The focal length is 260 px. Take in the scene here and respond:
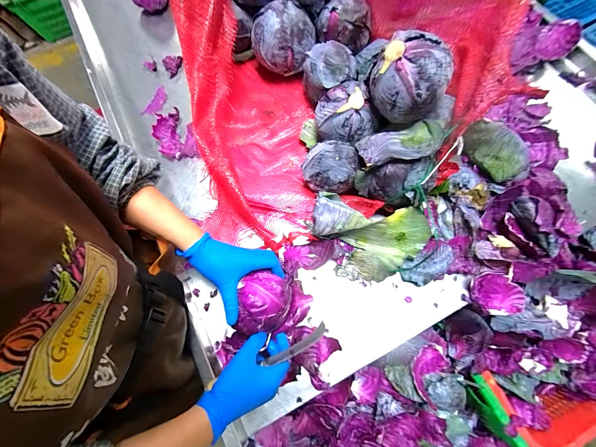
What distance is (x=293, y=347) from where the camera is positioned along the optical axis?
0.40 metres

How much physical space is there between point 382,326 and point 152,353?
38.9 cm

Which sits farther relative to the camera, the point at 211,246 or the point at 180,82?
the point at 180,82

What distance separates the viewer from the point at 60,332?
0.20 m

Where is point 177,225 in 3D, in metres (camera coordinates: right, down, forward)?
(-0.180, 0.003, 0.387)

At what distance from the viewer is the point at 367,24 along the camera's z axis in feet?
1.94

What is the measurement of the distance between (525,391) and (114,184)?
993 millimetres

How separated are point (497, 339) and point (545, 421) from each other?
254mm

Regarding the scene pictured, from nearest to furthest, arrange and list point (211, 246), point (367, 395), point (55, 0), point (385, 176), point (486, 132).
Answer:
point (211, 246) < point (385, 176) < point (486, 132) < point (367, 395) < point (55, 0)

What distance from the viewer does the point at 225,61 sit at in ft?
1.81

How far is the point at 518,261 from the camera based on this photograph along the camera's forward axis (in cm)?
47.0

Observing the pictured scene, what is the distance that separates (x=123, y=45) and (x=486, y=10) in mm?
959

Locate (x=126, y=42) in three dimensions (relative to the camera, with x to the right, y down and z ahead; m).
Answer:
(-0.495, -0.523, 0.747)

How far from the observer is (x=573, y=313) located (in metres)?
0.57

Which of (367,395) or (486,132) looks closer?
(486,132)

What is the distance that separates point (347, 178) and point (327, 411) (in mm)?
580

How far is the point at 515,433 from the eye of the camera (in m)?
0.59

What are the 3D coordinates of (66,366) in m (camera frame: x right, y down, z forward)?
(-0.174, 0.107, 0.195)

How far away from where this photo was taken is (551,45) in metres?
0.64

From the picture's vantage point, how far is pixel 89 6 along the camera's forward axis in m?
0.79

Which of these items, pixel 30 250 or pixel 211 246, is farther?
pixel 211 246

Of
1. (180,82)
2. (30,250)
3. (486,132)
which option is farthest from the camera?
(180,82)

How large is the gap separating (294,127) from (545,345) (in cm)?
80.3
